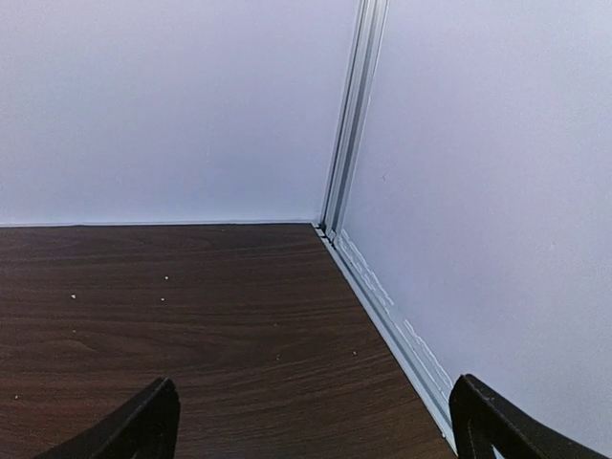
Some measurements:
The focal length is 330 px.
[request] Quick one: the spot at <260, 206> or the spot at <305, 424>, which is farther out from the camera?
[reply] the spot at <260, 206>
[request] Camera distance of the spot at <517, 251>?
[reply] 23.5 cm
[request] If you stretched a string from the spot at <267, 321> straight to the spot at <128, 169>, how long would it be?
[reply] 30.1 cm
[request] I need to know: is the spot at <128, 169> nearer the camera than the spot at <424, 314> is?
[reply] no
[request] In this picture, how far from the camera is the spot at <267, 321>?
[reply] 32.3 cm
